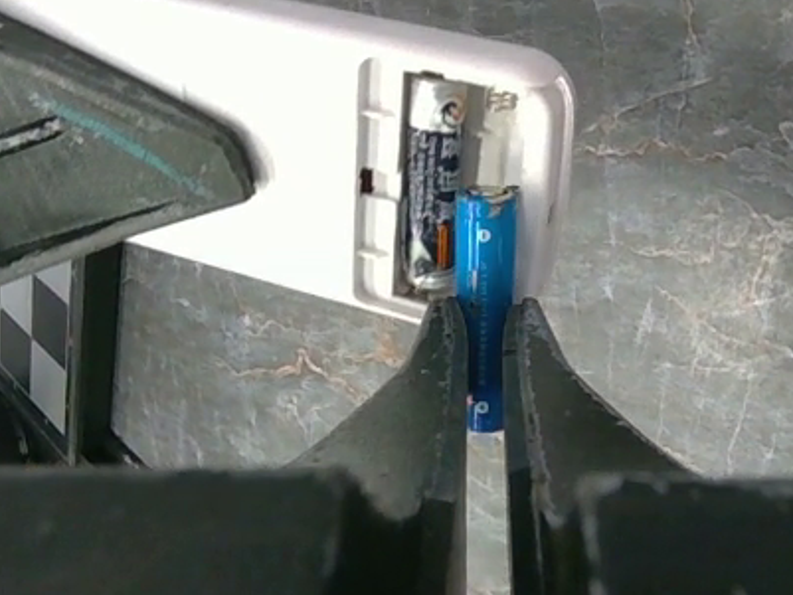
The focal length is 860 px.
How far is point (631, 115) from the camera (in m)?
0.21
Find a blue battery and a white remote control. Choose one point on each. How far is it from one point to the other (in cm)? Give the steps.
Blue battery: pixel (487, 259), depth ≈ 13.8 cm
White remote control: pixel (242, 105), depth ≈ 14.9 cm
Gap across the image ≈ 5.0 cm
Depth gap = 14.9 - 13.8 = 1.1 cm
Straight-line distance = √(gap across the image² + depth gap²) = √(5.0² + 1.1²) = 5.1 cm
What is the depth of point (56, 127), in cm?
15.4
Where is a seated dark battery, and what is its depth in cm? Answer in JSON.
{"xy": [434, 165], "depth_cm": 14.5}
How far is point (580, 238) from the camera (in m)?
0.23
